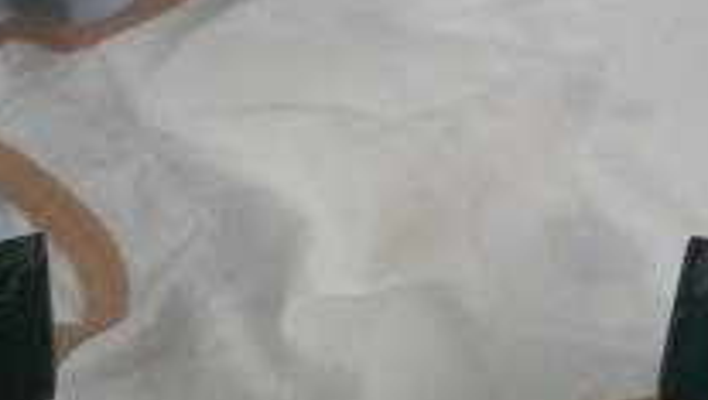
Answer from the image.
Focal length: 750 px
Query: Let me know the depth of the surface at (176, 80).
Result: About 23.4 cm
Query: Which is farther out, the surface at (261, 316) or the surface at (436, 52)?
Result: The surface at (436, 52)
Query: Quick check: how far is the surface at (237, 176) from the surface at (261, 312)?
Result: About 4.6 cm
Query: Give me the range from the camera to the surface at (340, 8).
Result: About 25.3 cm
